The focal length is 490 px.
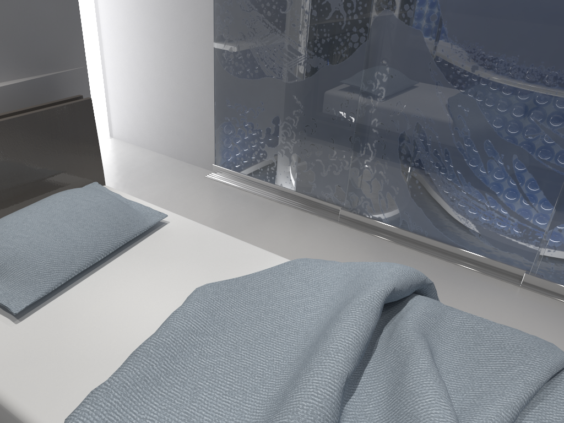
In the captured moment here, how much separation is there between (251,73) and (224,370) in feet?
6.88

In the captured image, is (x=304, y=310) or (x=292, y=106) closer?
(x=304, y=310)

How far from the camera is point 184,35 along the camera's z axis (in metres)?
3.19

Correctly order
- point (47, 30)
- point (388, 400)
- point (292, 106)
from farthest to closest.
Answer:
point (292, 106)
point (47, 30)
point (388, 400)

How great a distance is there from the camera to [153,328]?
150 cm

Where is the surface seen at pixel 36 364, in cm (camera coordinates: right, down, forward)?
(-68, 42, 134)

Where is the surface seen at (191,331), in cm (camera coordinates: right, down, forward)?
(-26, 34, 140)

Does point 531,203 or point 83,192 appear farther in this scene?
point 531,203

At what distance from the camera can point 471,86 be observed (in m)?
2.32

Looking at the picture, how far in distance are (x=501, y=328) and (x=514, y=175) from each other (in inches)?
44.8

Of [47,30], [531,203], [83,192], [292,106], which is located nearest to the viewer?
[83,192]

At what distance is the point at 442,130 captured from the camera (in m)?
2.48

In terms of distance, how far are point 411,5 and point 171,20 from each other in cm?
162

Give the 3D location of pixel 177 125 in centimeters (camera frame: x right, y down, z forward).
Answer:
(-76, -62, 354)

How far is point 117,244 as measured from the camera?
180cm

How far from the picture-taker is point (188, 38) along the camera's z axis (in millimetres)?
3184

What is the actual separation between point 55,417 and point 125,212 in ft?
2.84

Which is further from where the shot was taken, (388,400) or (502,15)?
(502,15)

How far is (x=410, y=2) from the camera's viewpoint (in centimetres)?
233

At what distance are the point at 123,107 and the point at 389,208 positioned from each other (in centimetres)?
222

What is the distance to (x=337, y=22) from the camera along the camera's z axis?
2.58 metres

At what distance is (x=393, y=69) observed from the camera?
249cm

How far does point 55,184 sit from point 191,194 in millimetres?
1138
